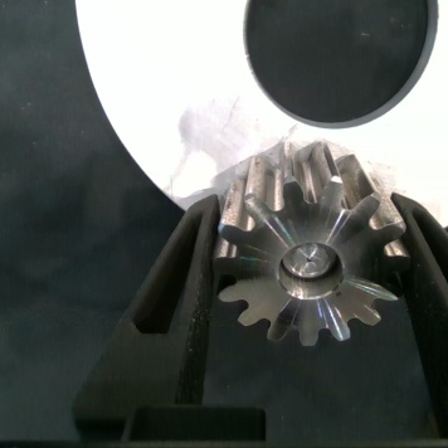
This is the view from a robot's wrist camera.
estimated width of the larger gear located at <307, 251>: 5 centimeters
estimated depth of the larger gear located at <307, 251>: 11 centimeters
